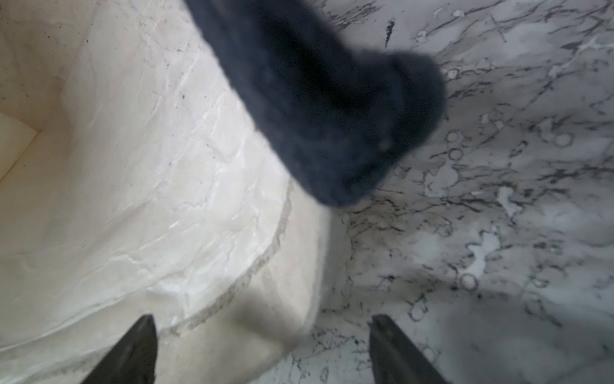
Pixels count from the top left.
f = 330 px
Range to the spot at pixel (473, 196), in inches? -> roughly 5.2 in
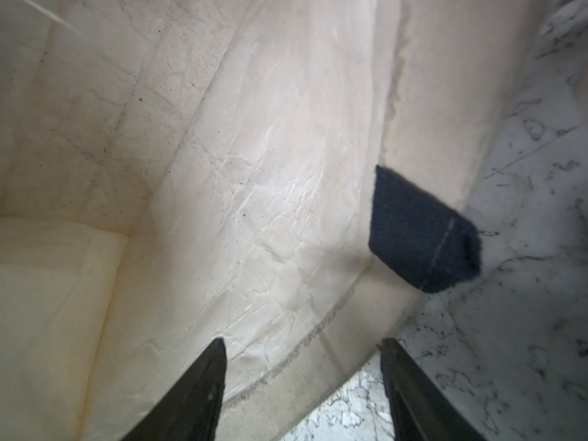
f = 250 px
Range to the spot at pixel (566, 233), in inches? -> roughly 3.8 in
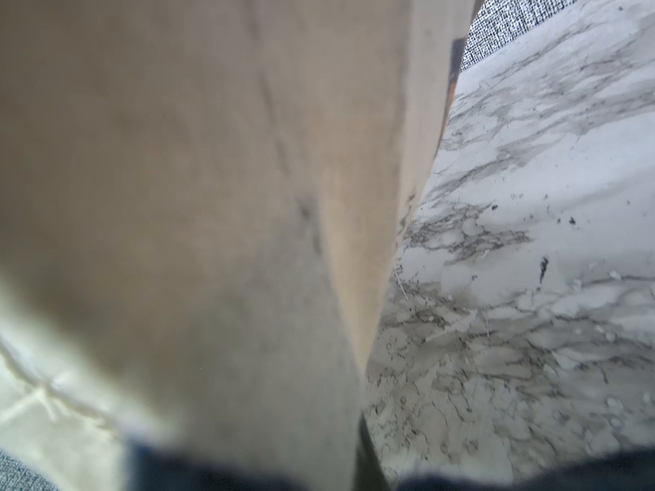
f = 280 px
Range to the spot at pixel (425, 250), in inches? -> roughly 11.5 in
